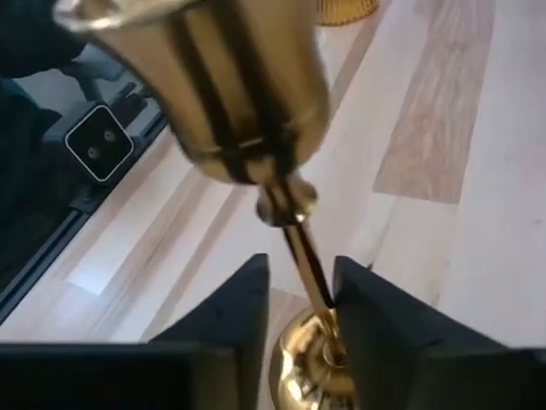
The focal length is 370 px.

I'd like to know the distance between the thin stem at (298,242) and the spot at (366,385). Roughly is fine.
3 cm
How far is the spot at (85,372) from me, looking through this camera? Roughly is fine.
3 cm
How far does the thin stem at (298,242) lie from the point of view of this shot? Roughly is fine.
8 cm
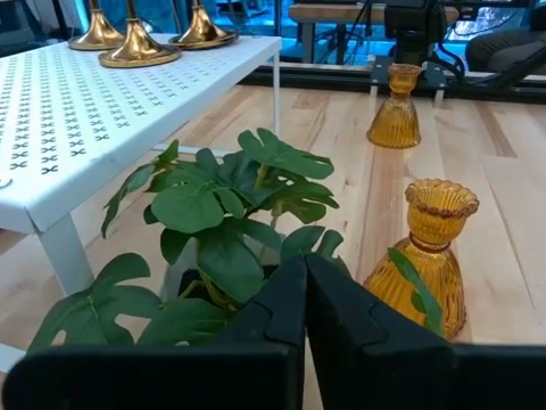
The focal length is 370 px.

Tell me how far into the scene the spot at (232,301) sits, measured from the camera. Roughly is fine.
14 cm
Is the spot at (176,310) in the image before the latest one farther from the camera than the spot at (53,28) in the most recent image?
no
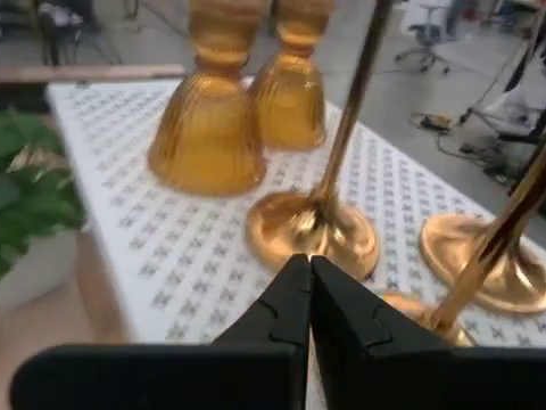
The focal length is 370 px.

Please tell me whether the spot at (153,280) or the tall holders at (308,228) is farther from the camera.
the tall holders at (308,228)
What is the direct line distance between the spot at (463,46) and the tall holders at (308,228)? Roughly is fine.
554 cm
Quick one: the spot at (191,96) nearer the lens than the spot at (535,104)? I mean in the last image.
yes
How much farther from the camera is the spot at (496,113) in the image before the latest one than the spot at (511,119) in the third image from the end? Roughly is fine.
35 cm
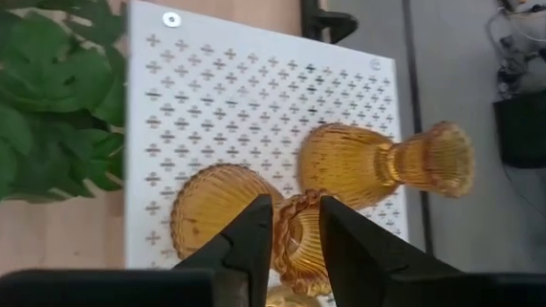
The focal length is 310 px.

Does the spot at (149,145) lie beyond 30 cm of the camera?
no
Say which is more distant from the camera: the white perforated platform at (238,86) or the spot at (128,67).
the white perforated platform at (238,86)
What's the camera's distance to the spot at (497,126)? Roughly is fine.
221 cm
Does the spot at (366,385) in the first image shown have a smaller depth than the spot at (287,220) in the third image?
yes
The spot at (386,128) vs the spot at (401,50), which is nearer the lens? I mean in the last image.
the spot at (386,128)
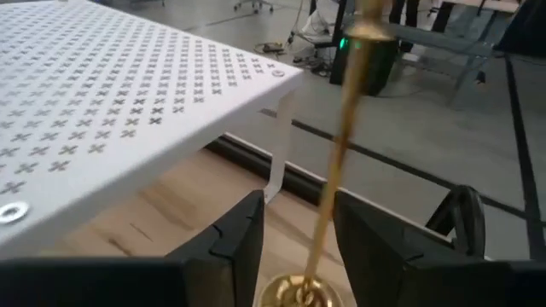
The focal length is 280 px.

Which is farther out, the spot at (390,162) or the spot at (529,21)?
the spot at (529,21)
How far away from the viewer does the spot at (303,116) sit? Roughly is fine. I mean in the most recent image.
208 cm
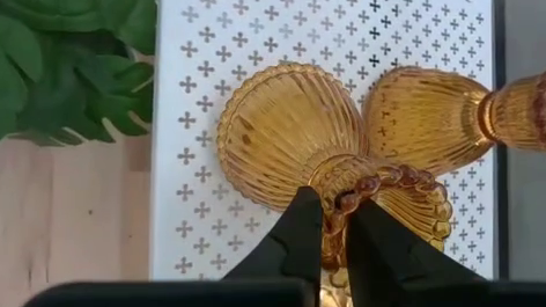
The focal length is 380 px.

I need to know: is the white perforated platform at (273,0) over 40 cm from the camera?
no
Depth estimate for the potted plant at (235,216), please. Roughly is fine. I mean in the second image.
15 cm
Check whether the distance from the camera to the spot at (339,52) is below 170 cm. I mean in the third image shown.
no
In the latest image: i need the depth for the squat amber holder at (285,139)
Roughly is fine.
13 cm
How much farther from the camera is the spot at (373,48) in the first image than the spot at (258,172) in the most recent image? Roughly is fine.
18 cm
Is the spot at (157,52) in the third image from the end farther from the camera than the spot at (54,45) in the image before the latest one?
no
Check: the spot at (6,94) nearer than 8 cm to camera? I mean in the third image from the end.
no
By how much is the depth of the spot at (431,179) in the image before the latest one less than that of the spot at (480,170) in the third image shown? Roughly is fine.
89 cm
